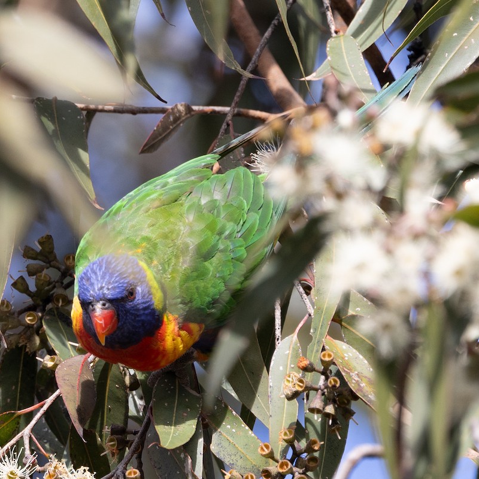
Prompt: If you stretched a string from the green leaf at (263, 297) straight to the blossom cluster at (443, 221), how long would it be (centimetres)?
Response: roughly 8.0cm

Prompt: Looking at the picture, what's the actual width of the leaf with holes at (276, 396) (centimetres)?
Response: roughly 1.8cm

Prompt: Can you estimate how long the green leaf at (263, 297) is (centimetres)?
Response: roughly 9.1cm

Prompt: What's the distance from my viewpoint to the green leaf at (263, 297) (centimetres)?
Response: roughly 41.6cm

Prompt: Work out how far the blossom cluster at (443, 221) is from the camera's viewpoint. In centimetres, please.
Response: roughly 39.9cm

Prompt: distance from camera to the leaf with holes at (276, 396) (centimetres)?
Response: roughly 60.3cm

